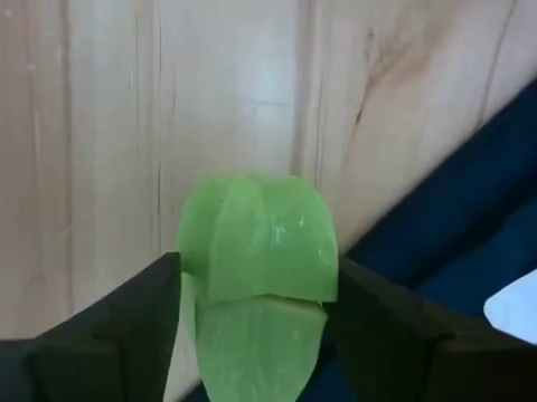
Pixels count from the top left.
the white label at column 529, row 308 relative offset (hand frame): Right by 0.11 m, down by 0.03 m, forward by 0.02 m
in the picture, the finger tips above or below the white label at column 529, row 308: Above
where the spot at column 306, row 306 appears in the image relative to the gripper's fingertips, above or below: Below
